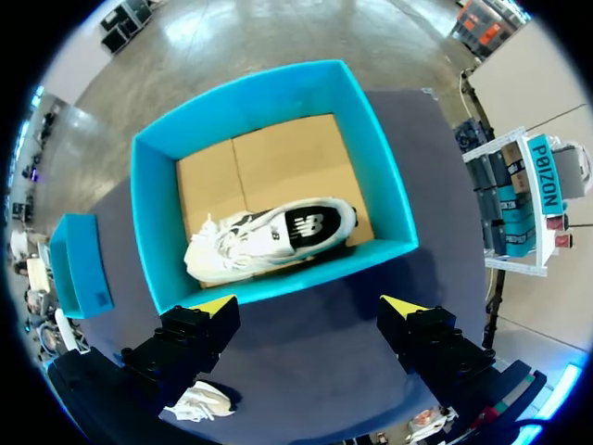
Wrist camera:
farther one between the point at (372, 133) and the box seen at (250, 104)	box seen at (250, 104)
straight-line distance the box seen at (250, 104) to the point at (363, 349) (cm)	52.0
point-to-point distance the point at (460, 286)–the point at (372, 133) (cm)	41.0
